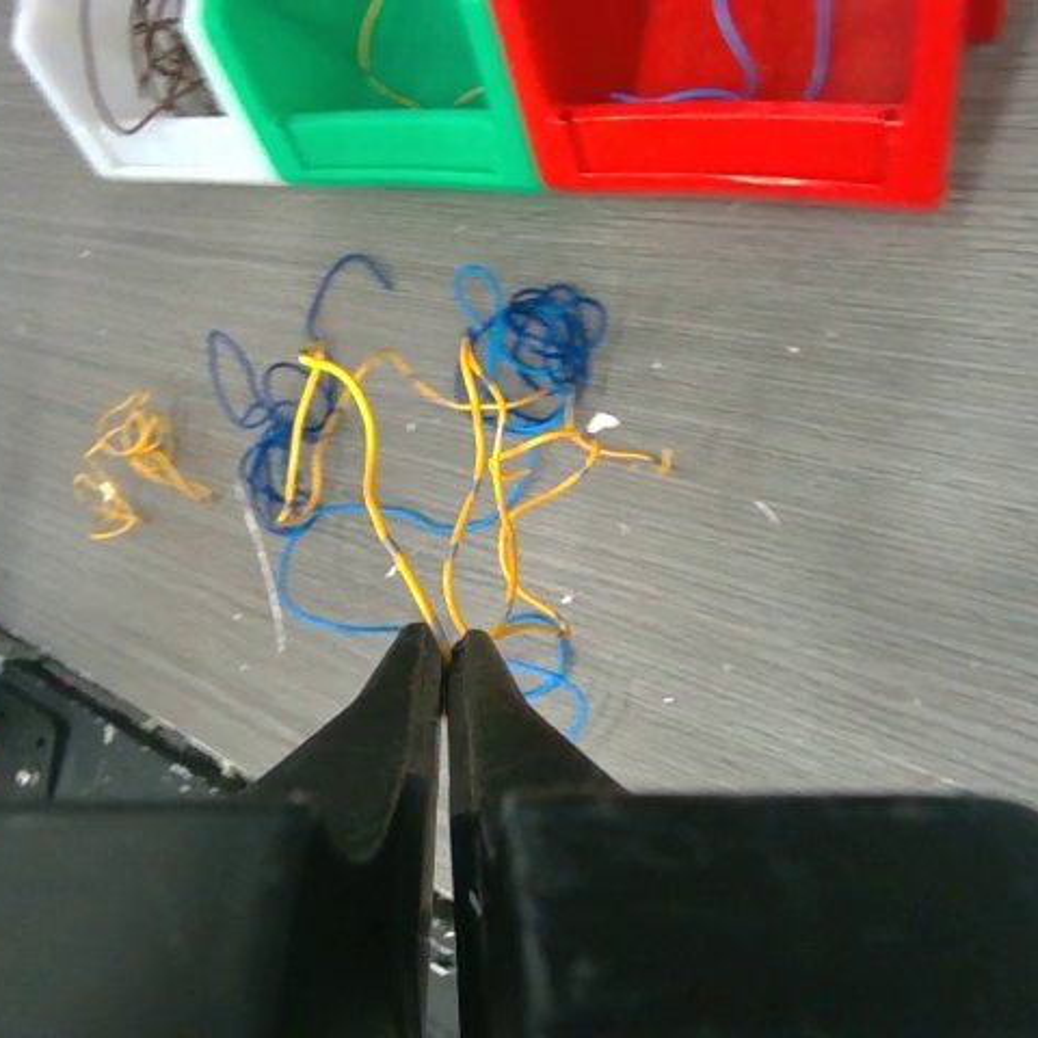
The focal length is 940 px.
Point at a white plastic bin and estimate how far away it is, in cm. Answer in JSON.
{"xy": [187, 150], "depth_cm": 38.9}
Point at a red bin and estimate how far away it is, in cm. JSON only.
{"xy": [850, 145], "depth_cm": 24.2}
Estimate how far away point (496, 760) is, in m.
0.088
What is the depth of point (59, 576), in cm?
51.0
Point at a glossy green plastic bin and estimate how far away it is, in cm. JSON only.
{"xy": [340, 135], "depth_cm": 33.5}
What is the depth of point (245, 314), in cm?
42.5
